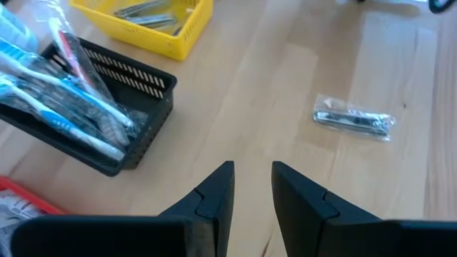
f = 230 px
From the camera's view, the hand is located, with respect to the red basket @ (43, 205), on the right.
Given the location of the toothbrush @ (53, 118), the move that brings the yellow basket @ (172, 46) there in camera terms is 108 millimetres left, 86 millimetres down and 42 millimetres back.
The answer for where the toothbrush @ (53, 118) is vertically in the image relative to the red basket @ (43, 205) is up.
